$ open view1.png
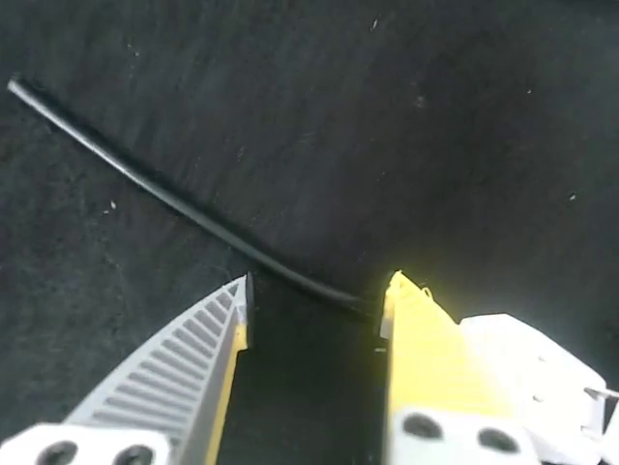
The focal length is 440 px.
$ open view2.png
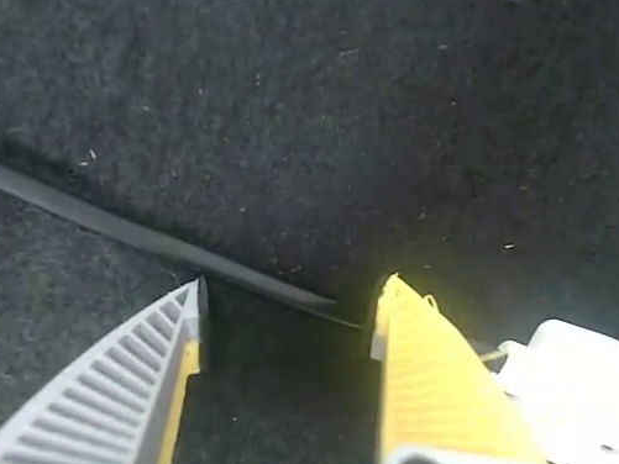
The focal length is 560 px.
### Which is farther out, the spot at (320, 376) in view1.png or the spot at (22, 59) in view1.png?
the spot at (320, 376) in view1.png

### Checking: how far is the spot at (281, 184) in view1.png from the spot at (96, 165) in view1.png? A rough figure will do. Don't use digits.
two inches

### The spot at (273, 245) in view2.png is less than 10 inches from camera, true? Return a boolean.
true

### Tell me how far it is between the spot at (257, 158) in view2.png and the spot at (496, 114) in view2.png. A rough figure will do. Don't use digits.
two inches

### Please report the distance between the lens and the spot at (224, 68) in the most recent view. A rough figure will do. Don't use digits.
four inches

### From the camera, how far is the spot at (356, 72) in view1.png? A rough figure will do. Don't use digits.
five inches

